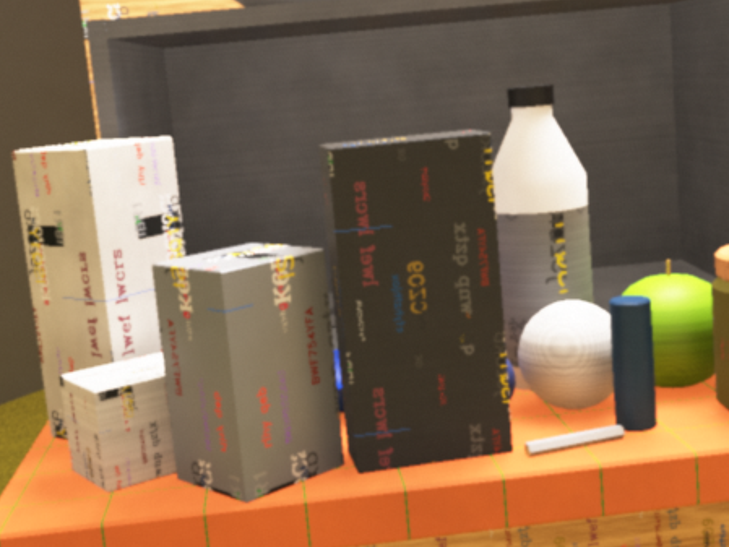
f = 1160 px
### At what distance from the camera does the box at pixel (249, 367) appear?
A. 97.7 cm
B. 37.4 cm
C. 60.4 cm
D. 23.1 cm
C

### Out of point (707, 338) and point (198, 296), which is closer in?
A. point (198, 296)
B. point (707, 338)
A

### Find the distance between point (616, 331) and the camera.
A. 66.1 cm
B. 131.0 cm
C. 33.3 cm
A

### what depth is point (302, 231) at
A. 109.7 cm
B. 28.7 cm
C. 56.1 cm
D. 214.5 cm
A

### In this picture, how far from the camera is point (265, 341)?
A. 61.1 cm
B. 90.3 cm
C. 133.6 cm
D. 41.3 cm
A

